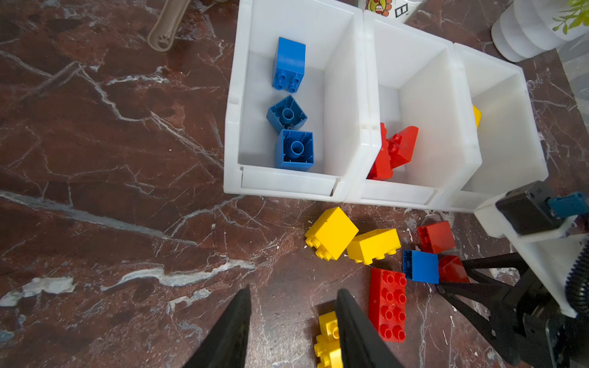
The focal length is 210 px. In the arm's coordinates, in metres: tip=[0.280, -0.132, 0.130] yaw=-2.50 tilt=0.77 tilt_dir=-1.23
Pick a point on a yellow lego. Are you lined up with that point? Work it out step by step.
Yellow lego: pixel (379, 242)
Where the gripper would land, going straight down: (257, 269)
Gap right in the picture ≈ 0.122 m
Gap up in the picture ≈ 0.024 m
Picture right, in the arm's axes = (cos(yaw), sin(yaw)) = (cos(-2.50), sin(-2.50)) = (-0.801, -0.598)
Picture up, in the arm's axes = (-sin(yaw), cos(yaw)) = (0.598, -0.801)
Move = gap right · picture right + gap up · picture up = 0.122 · (-0.801, -0.598) + 0.024 · (0.598, -0.801) = (-0.083, -0.092) m
Goal = tip + move = (0.280, -0.132) + (-0.083, -0.092) = (0.197, -0.224) m
Distance to move = √((-0.083)² + (-0.092)²) = 0.124 m
Lined up (within 0.02 m)? 0.124 ≥ 0.02, so no
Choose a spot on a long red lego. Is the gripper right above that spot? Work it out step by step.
Long red lego: pixel (387, 317)
Where the gripper would land, going straight down: (257, 269)
Gap right in the picture ≈ 0.133 m
Gap up in the picture ≈ -0.047 m
Picture right, in the arm's axes = (cos(yaw), sin(yaw)) = (cos(-2.50), sin(-2.50)) = (-0.801, -0.598)
Picture up, in the arm's axes = (-sin(yaw), cos(yaw)) = (0.598, -0.801)
Move = gap right · picture right + gap up · picture up = 0.133 · (-0.801, -0.598) + (-0.047) · (0.598, -0.801) = (-0.135, -0.042) m
Goal = tip + move = (0.280, -0.132) + (-0.135, -0.042) = (0.145, -0.174) m
Distance to move = √((-0.135)² + (-0.042)²) = 0.141 m
Lined up (within 0.02 m)? 0.141 ≥ 0.02, so no
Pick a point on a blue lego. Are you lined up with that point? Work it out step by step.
Blue lego: pixel (289, 63)
Where the gripper would land, going straight down: (257, 269)
Gap right in the picture ≈ 0.023 m
Gap up in the picture ≈ 0.203 m
Picture right, in the arm's axes = (cos(yaw), sin(yaw)) = (cos(-2.50), sin(-2.50)) = (-0.801, -0.598)
Picture up, in the arm's axes = (-sin(yaw), cos(yaw)) = (0.598, -0.801)
Move = gap right · picture right + gap up · picture up = 0.023 · (-0.801, -0.598) + 0.203 · (0.598, -0.801) = (0.103, -0.176) m
Goal = tip + move = (0.280, -0.132) + (0.103, -0.176) = (0.383, -0.308) m
Distance to move = √(0.103² + (-0.176)²) = 0.204 m
Lined up (within 0.02 m)? 0.204 ≥ 0.02, so no
